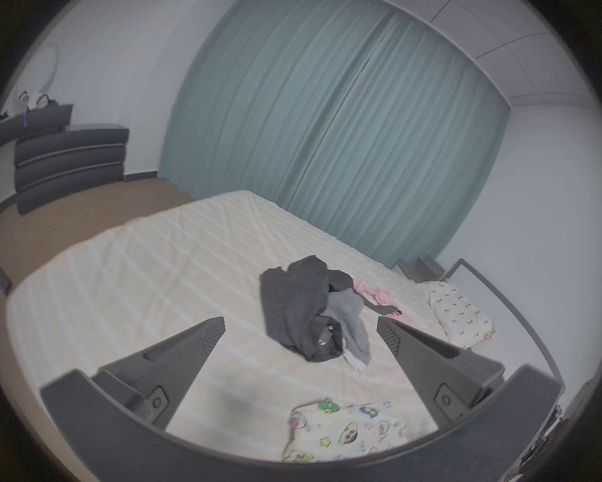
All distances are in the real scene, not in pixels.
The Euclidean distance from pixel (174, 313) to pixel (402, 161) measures 67.8 inches.
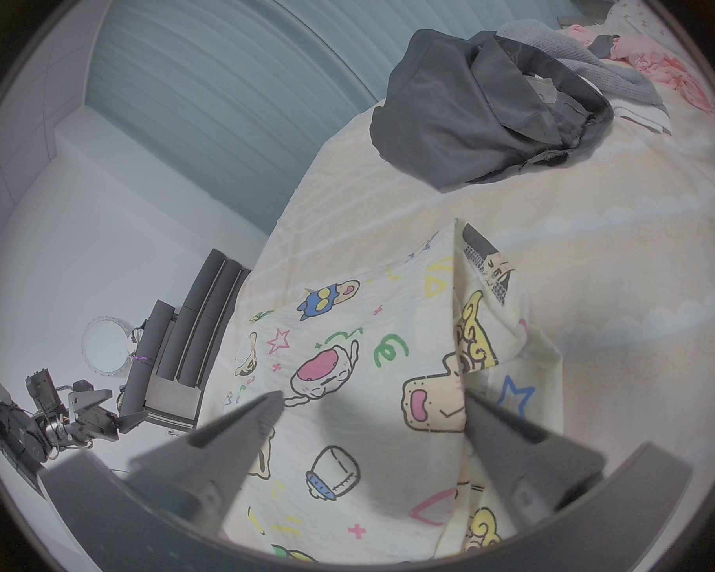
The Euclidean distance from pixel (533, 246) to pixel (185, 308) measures 77.7 inches.
